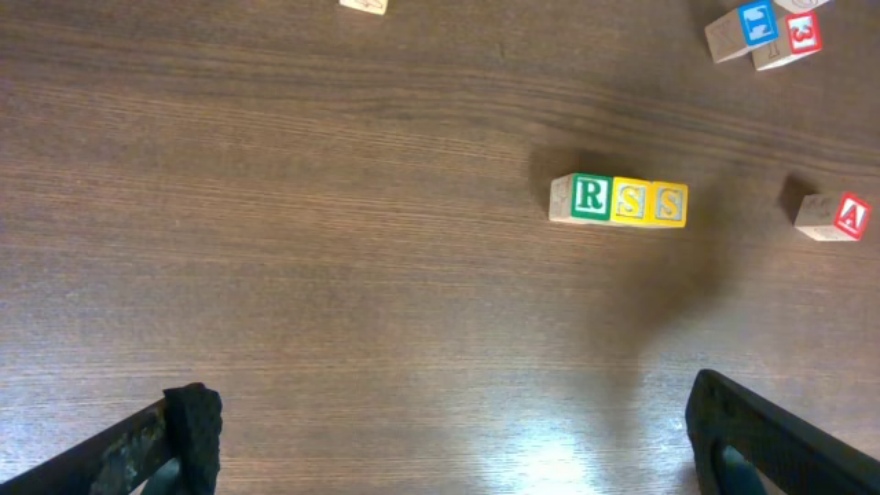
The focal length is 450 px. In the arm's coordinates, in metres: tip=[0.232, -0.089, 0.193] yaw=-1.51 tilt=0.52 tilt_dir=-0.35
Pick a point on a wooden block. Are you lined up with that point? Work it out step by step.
Wooden block: pixel (835, 213)
Where the gripper would land: (369, 305)
Error right in the image ≈ 0.360 m
Error up in the image ≈ 0.069 m
Image right, in the arm's axes = (cos(yaw), sin(yaw)) = (cos(-1.51), sin(-1.51)) = (0.061, -0.998)
Image up, in the arm's axes = (-sin(yaw), cos(yaw)) = (0.998, 0.061)
Move = error right · image right + error up · image up = 0.360 · (0.061, -0.998) + 0.069 · (0.998, 0.061) = (0.091, -0.355) m
New position = tip + move = (0.232, -0.089) + (0.091, -0.355) = (0.323, -0.444) m
Length of the move = √(0.091² + (-0.355)²) = 0.366 m
Lined up (within 0.02 m)? 0.366 ≥ 0.02, so no
